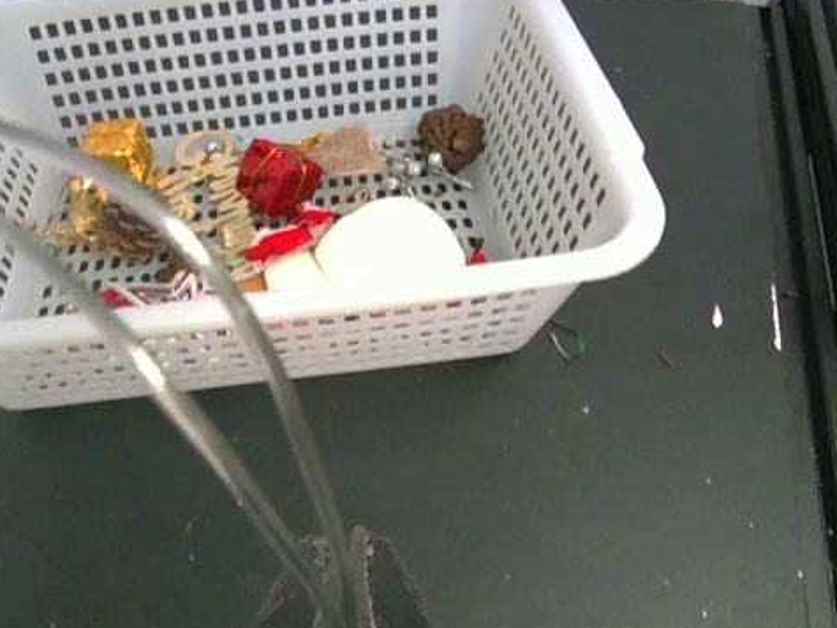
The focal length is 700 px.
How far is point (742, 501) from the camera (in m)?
0.30
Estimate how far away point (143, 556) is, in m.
0.30
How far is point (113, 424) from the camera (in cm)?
34.7
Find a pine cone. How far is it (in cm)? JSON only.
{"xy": [451, 131], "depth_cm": 40.6}
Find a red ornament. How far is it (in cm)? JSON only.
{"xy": [279, 179], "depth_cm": 38.4}
